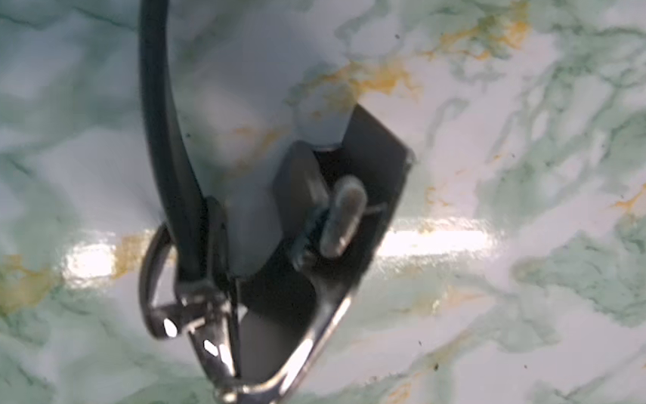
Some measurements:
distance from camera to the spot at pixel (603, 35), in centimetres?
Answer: About 14.6 cm
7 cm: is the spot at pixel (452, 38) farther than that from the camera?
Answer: Yes
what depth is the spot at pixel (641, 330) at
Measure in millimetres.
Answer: About 205 mm
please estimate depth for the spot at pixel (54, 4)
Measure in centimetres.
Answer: About 10.3 cm
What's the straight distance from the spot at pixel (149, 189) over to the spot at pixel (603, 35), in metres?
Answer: About 0.131 m
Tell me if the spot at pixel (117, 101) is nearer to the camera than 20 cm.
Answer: Yes
